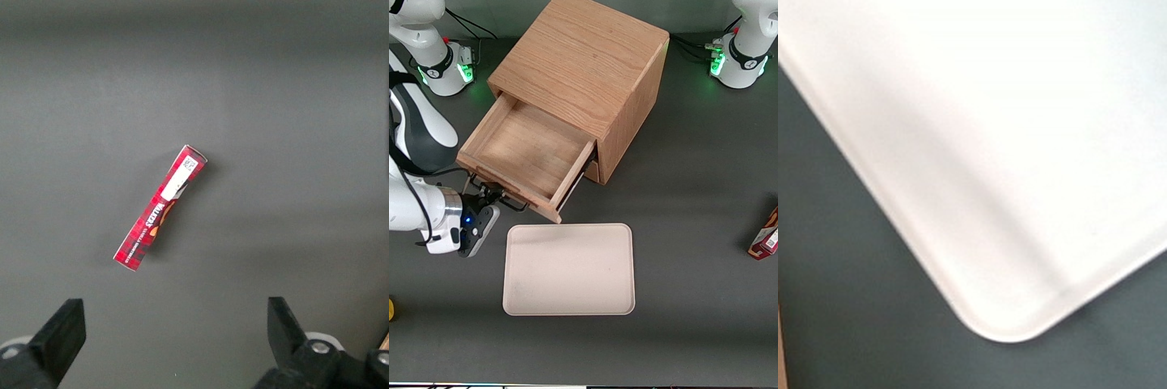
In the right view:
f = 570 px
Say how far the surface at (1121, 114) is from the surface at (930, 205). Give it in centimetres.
12.6 cm
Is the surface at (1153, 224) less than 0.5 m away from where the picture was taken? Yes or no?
Yes
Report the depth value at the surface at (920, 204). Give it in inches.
14.5 in
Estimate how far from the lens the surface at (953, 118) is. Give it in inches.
14.3 in
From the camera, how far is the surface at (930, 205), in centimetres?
36.7 cm
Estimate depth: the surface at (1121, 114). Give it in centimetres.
34.3 cm
